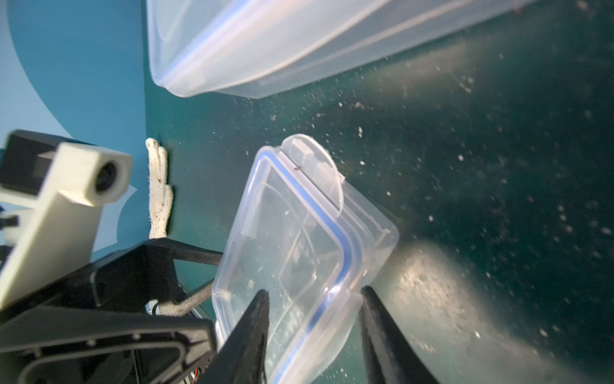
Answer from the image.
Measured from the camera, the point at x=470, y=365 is 108 millimeters away.
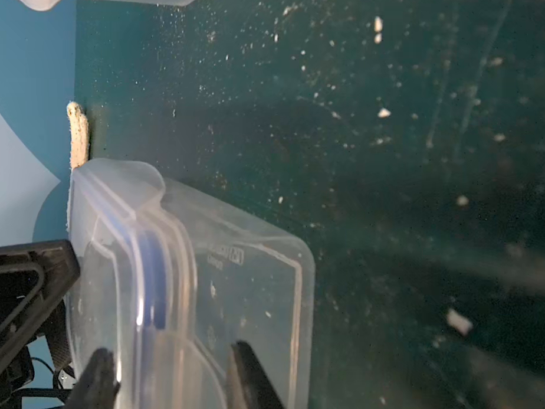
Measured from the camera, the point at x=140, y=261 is 104 millimeters away.
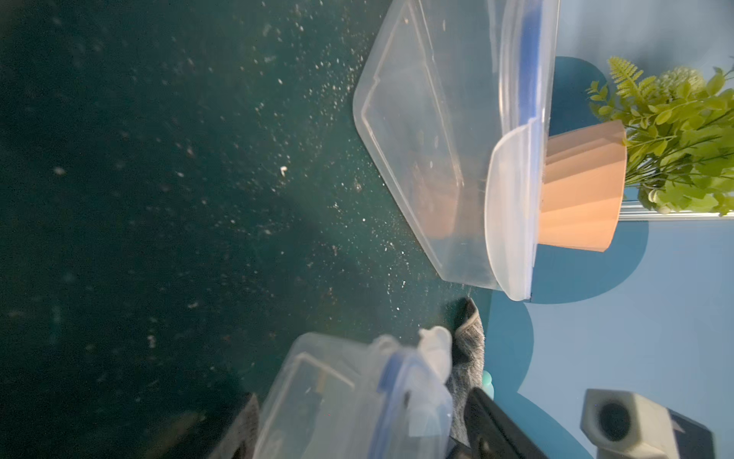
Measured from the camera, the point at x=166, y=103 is 70 millimeters away.
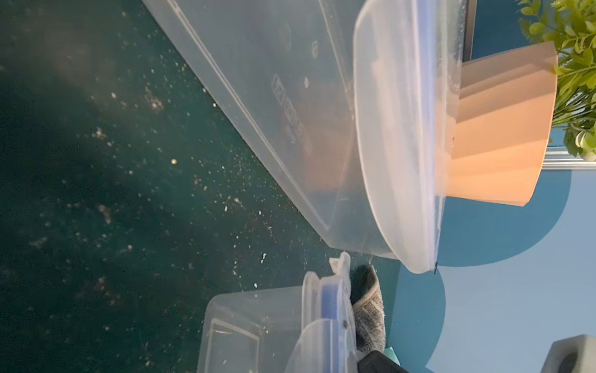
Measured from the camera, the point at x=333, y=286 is 107 millimeters away.
